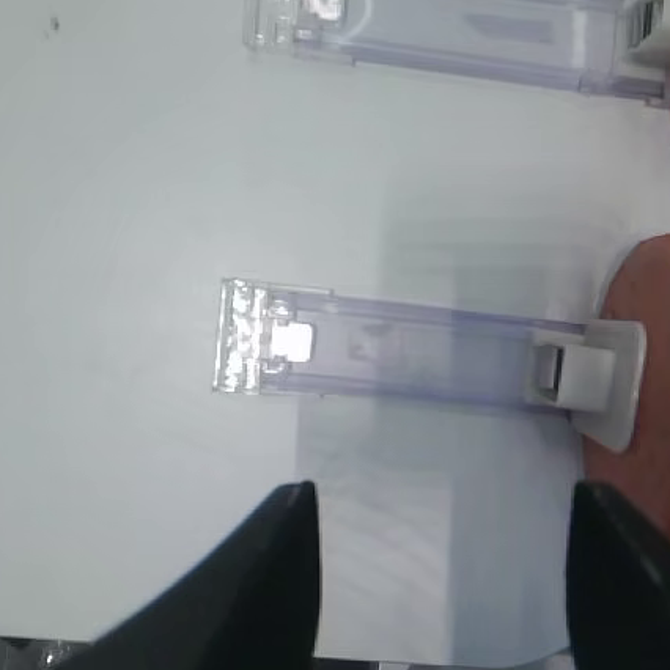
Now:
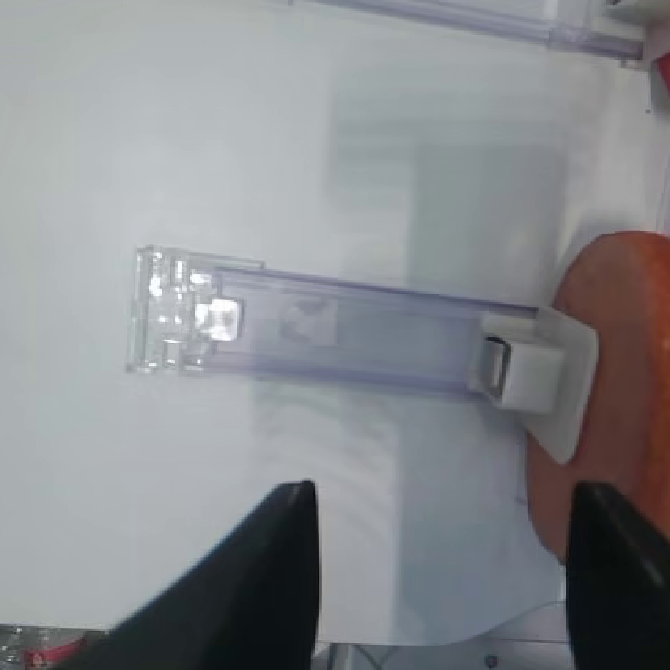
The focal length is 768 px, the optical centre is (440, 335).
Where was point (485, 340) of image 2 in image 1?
[538, 351]
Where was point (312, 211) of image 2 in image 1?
[375, 242]
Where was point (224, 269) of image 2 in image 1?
[298, 296]
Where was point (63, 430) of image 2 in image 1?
[152, 449]
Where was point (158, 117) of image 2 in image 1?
[241, 165]
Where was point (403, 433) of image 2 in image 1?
[463, 448]
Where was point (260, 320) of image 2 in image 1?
[330, 342]
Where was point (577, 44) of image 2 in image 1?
[605, 88]
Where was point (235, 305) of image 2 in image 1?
[308, 329]
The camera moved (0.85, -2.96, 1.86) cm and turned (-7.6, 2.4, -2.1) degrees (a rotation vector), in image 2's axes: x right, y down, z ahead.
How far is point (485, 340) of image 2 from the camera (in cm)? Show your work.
In image 1: (538, 351)
Lens distortion: small
Without the rotation = (538, 351) rotated by (7.6, -2.4, 2.1) degrees = (507, 252)
Shift in y = 252 - 340 = -88 px
Pixels from centre = 252 - 335 = -83 px
Depth = (focal length * move down - pixels from centre * move ahead) / shift = (768 * (-2.96) - (-83) * 1.86) / (-88) = (-2273.28 - (-154.38)) / (-88) = -2118.9 / (-88) = 24.1 cm
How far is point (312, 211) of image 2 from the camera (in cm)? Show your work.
In image 1: (375, 242)
Lens distortion: small
Without the rotation = (375, 242) rotated by (7.6, -2.4, 2.1) degrees = (346, 133)
Shift in y = 133 - 211 = -78 px
Pixels from centre = 133 - 335 = -202 px
Depth = (focal length * move down - pixels from centre * move ahead) / shift = (768 * (-2.96) - (-202) * 1.86) / (-78) = (-2273.28 - (-375.72)) / (-78) = -1897.56 / (-78) = 24.3 cm
